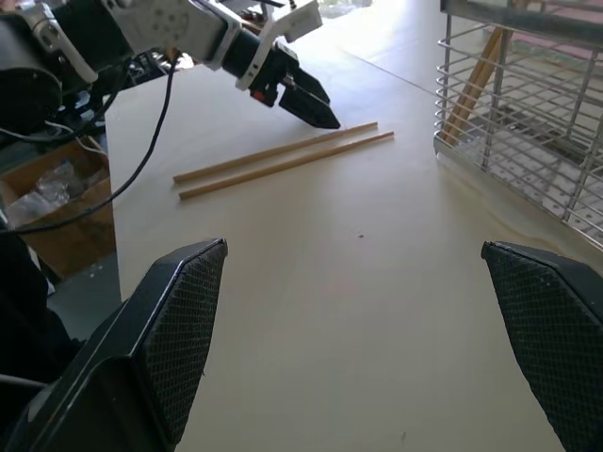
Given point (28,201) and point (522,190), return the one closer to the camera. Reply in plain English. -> Point (28,201) and point (522,190) differ in depth, and the closer of them is point (522,190).
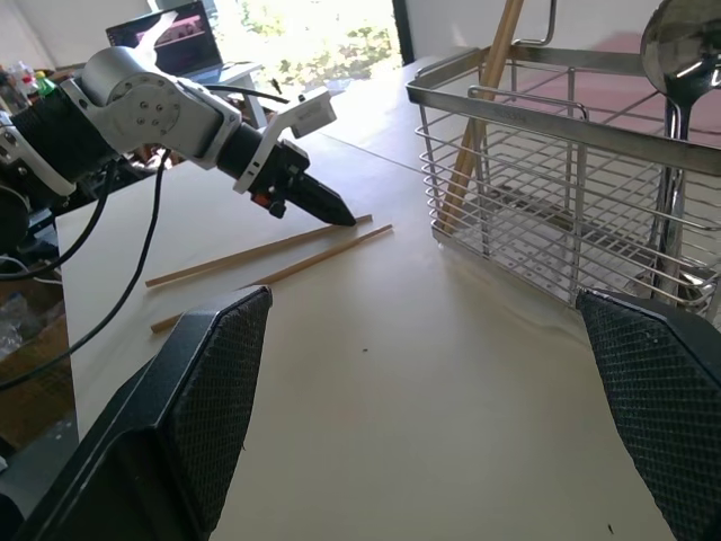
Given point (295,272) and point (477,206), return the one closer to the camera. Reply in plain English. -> Point (295,272) and point (477,206) differ in depth, and the closer of them is point (477,206).
